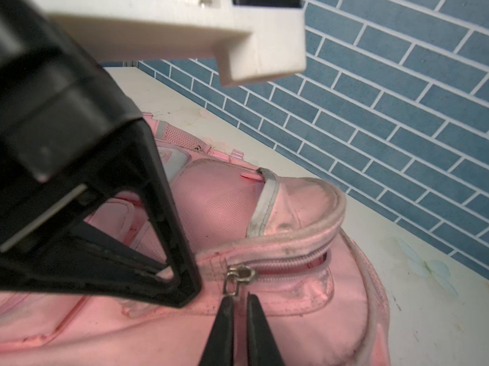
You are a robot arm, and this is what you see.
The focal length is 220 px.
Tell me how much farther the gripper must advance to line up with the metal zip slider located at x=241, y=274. 0.4 inches.
